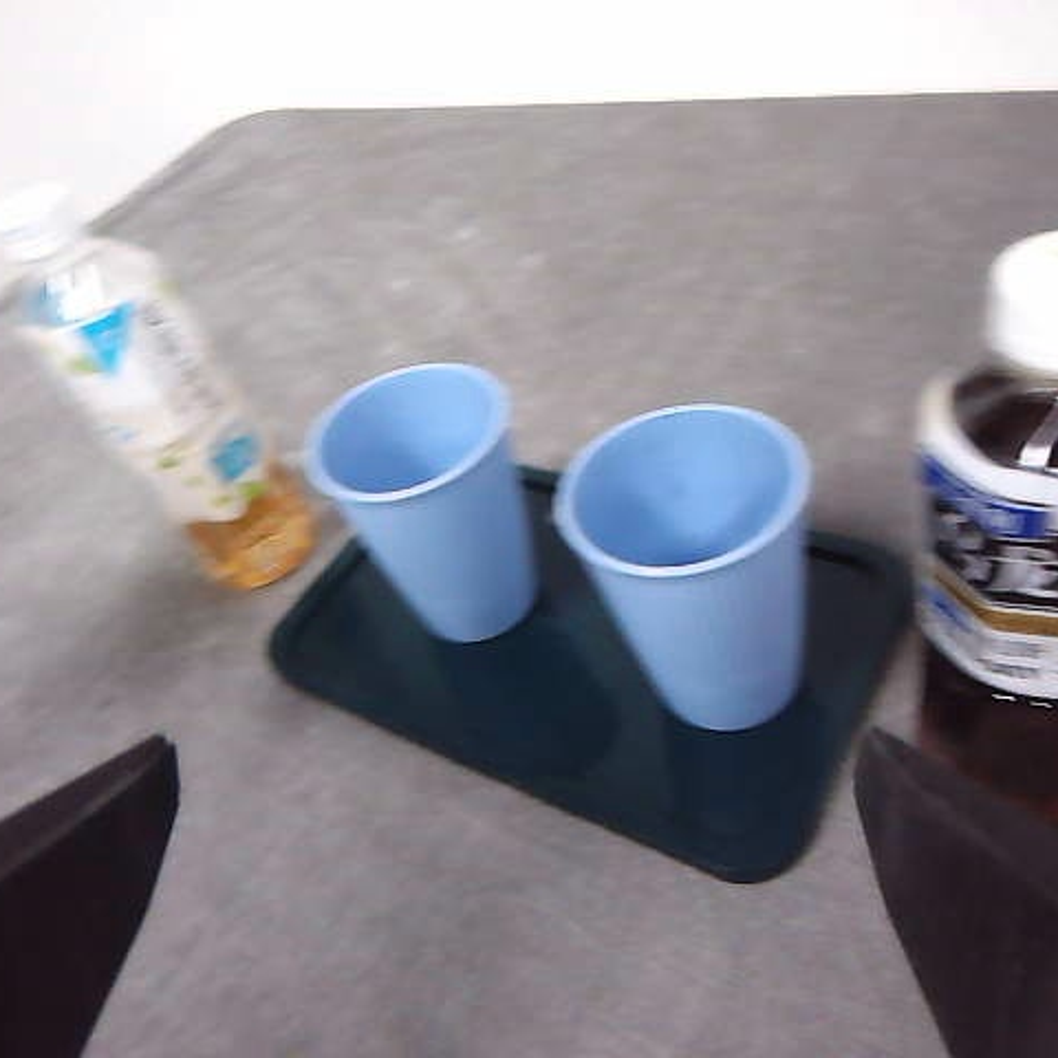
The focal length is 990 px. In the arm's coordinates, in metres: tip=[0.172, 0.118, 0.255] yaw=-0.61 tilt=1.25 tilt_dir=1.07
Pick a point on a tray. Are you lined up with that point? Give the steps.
Tray: at (545, 706)
Where the gripper would land if it went straight down: below the picture
Offset right in the picture: about -0.055 m
Offset up in the picture: about 0.185 m
Picture right, in the arm's axes = (cos(yaw), sin(yaw)) = (cos(-0.61), sin(-0.61)) = (0.820, -0.573)
Picture up, in the arm's axes = (-sin(yaw), cos(yaw)) = (0.573, 0.820)
Move = offset right * picture right + offset up * picture up = -0.055 * (0.820, -0.573) + 0.185 * (0.573, 0.820) = (0.061, 0.183) m
Target = tip + move = (0.172, 0.118) + (0.061, 0.183) = (0.233, 0.301) m
Length of the move = sqrt(0.061^2 + 0.183^2) = 0.193 m
Lined up (within 0.02 m)? 0.193 >= 0.02, so no
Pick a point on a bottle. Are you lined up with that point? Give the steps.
Bottle: at (109, 325)
Where the gripper would land if it went straight down: below the picture
Offset right in the picture: about -0.183 m
Offset up in the picture: about 0.274 m
Picture right, in the arm's axes = (cos(yaw), sin(yaw)) = (cos(-0.61), sin(-0.61)) = (0.820, -0.573)
Picture up, in the arm's axes = (-sin(yaw), cos(yaw)) = (0.573, 0.820)
Move = offset right * picture right + offset up * picture up = -0.183 * (0.820, -0.573) + 0.274 * (0.573, 0.820) = (0.007, 0.330) m
Target = tip + move = (0.172, 0.118) + (0.007, 0.330) = (0.179, 0.448) m
Length of the move = sqrt(0.007^2 + 0.330^2) = 0.330 m
Lined up (within 0.02 m)? 0.330 >= 0.02, so no
